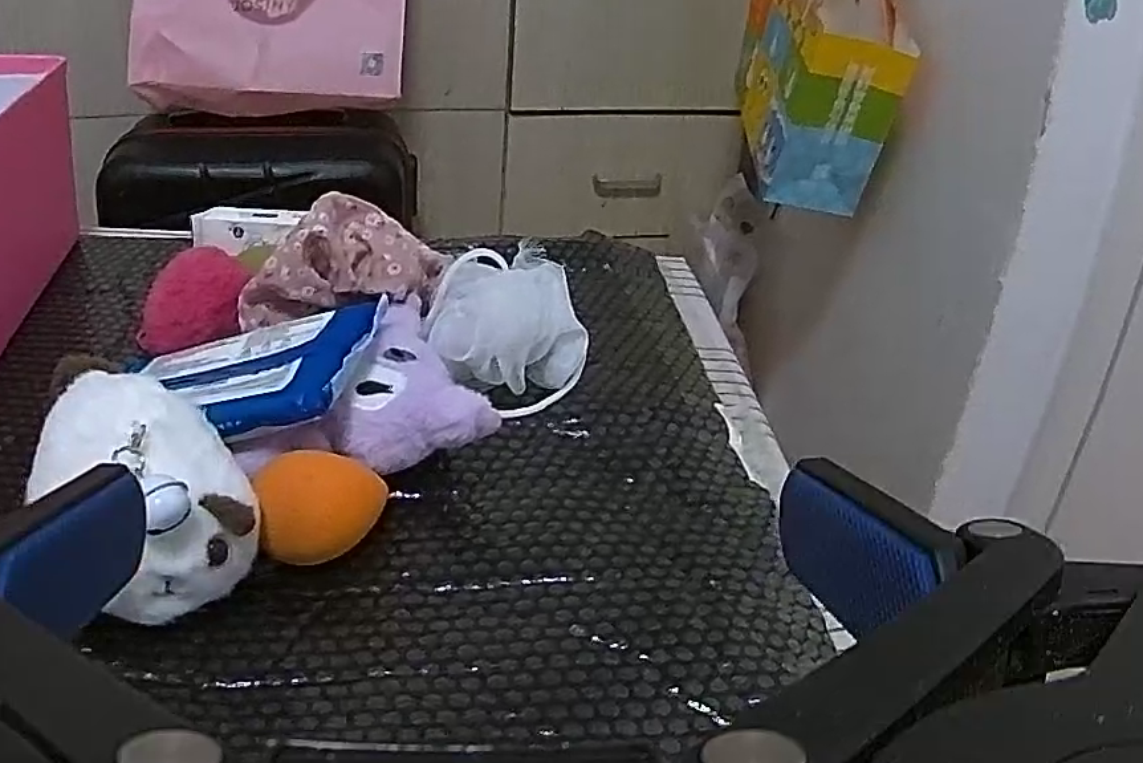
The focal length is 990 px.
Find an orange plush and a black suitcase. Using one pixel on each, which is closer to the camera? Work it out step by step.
Orange plush: pixel (314, 499), depth ≈ 32.9 cm
Black suitcase: pixel (182, 163), depth ≈ 107.4 cm
Depths: 32.9 < 107.4
Answer: orange plush
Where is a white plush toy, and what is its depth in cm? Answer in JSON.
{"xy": [109, 416], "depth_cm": 30.5}
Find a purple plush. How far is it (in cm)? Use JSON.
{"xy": [403, 409], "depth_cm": 36.8}
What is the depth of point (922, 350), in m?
0.885
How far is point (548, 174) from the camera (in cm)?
137.0
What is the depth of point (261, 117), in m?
1.159
